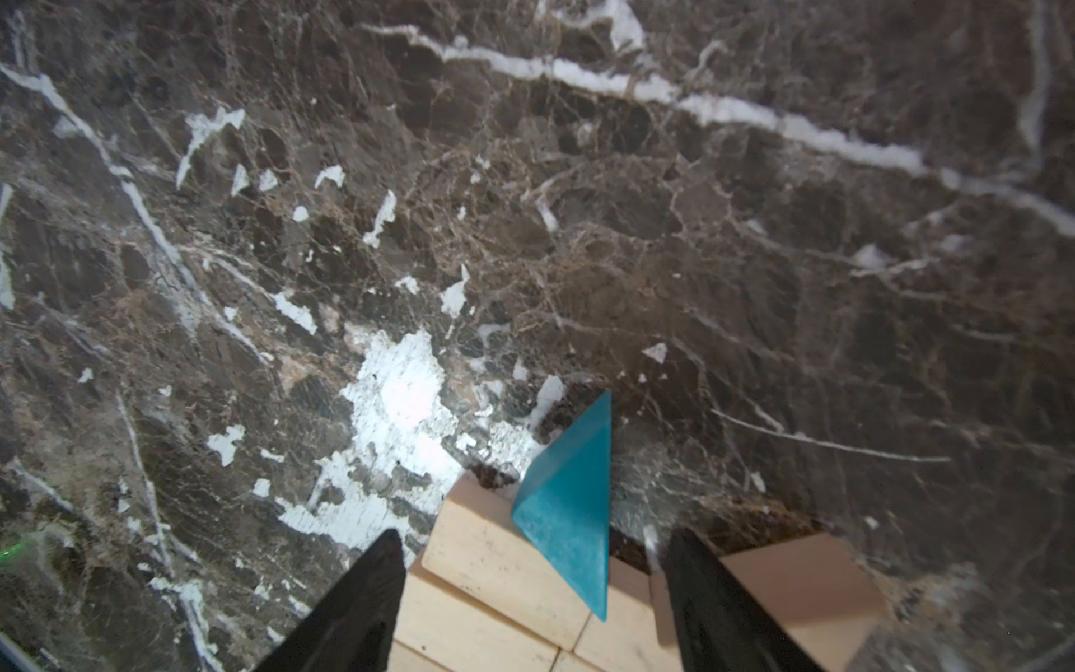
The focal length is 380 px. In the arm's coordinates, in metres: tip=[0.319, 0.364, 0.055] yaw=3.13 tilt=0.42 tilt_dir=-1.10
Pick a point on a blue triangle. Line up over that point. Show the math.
Blue triangle: at (561, 502)
Spot straight below the gripper: (545, 523)
Gap right in the image: about 0.005 m
Gap up in the image: about 0.006 m
Image right, in the arm's axes = (cos(yaw), sin(yaw)) = (cos(3.13), sin(3.13)) = (-1.000, 0.012)
Image up, in the arm's axes = (-sin(yaw), cos(yaw)) = (-0.012, -1.000)
Move = gap right * image right + gap up * image up = 0.005 * (-1.000, 0.012) + 0.006 * (-0.012, -1.000) = (-0.005, -0.006) m
Target = tip + move = (0.319, 0.364) + (-0.005, -0.006) = (0.314, 0.358) m
Length of the move = sqrt((-0.005)^2 + (-0.006)^2) = 0.008 m
Lined up already (within 0.02 m)? 0.008 < 0.02, so yes
